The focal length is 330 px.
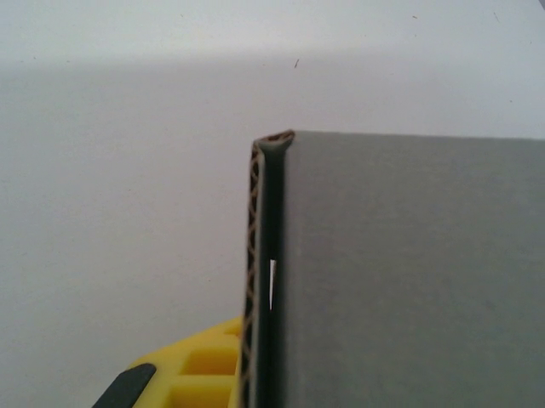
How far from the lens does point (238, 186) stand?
157mm

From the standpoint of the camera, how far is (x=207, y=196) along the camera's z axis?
0.149 m

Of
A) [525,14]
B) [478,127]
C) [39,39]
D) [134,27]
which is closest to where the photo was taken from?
[39,39]

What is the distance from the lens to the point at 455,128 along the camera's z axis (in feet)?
0.854

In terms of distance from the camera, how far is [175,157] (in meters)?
0.147

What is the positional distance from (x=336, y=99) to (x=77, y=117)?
142 millimetres

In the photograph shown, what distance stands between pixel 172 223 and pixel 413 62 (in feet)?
0.752

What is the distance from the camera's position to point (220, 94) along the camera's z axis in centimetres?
16.7

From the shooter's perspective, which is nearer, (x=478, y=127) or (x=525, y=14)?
(x=478, y=127)

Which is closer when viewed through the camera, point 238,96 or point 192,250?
point 192,250

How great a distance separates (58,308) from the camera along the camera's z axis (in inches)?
4.42

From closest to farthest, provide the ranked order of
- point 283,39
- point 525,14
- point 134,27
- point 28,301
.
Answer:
point 28,301
point 134,27
point 283,39
point 525,14

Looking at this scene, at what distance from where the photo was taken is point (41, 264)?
11.3 cm

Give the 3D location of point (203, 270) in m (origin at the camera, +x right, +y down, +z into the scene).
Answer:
(-0.028, 0.028, 0.138)

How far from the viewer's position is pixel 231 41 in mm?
181

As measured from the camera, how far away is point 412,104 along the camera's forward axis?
0.798ft

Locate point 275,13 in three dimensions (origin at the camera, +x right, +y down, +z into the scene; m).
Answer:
(0.004, -0.117, 0.203)

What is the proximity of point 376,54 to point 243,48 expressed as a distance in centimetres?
11.0

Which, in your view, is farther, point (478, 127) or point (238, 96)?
point (478, 127)

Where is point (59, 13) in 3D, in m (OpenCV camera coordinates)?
(-0.090, -0.082, 0.141)

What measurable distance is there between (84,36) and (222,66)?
63 mm

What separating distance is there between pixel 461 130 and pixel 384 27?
10.1 centimetres

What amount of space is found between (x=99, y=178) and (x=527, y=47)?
1.570 ft
